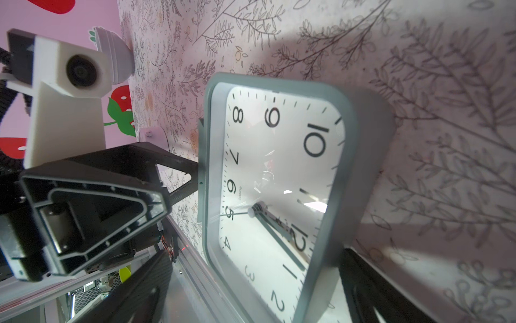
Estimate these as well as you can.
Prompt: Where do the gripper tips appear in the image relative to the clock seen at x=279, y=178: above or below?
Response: below

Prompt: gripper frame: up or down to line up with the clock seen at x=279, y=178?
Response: up

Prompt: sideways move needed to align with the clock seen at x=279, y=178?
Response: right by 1.4cm

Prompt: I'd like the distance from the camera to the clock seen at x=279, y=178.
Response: 11.0cm

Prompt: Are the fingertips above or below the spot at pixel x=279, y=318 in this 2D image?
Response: above

